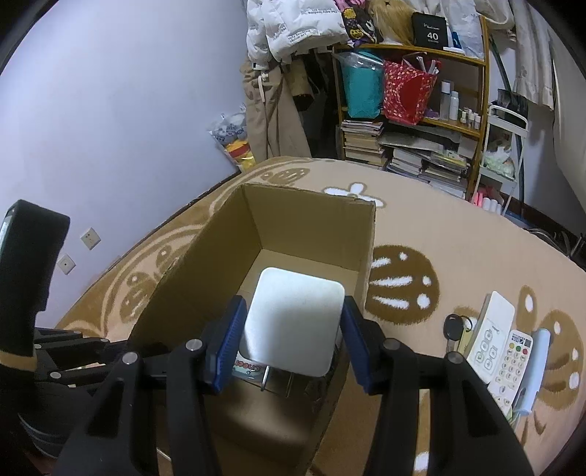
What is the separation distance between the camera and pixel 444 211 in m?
0.33

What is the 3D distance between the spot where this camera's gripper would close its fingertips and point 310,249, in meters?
0.15

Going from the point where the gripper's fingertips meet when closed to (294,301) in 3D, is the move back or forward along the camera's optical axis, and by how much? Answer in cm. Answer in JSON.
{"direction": "back", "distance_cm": 2.3}

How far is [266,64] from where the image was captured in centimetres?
77.5

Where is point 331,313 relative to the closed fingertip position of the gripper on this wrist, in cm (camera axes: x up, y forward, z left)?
(0.3, -2.6, -1.8)

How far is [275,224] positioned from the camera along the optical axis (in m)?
0.27

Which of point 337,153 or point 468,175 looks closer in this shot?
point 468,175

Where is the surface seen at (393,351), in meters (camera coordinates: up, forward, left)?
(-0.037, 0.067, -0.035)

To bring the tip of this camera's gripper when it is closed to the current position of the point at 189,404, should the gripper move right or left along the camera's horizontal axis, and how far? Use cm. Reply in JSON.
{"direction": "left", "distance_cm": 2.9}

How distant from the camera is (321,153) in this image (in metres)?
1.18

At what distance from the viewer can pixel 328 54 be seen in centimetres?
78.5

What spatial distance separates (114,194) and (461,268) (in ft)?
4.18

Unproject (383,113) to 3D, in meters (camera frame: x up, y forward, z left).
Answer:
(0.536, 0.770, -0.380)

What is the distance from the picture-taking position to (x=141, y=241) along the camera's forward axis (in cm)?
104.2

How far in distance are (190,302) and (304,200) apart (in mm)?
147

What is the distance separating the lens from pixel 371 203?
193mm

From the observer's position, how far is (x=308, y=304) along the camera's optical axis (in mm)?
105

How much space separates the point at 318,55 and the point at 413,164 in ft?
2.35

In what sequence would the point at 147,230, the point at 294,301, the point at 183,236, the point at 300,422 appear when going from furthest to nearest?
1. the point at 147,230
2. the point at 183,236
3. the point at 300,422
4. the point at 294,301

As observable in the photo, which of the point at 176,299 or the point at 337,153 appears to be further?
the point at 337,153

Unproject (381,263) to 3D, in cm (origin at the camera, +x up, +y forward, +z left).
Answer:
(-2.6, 27.2, -11.5)

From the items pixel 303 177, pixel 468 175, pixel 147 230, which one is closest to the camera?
pixel 303 177

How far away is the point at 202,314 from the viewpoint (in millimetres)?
209

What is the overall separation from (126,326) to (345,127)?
1.10 metres

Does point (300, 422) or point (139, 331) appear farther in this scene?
point (300, 422)

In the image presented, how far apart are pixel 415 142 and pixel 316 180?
742 mm

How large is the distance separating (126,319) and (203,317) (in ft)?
0.62
